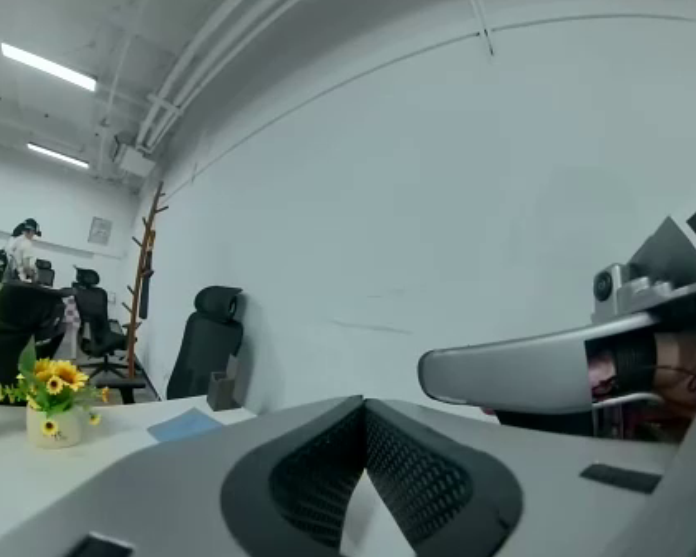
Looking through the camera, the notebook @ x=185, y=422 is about 526 mm away.
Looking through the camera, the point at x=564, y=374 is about 72 mm away.
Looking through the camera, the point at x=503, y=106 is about 564 mm away.
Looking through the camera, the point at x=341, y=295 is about 809 mm away.
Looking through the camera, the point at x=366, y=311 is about 743 mm away.
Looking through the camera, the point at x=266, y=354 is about 996 mm away.
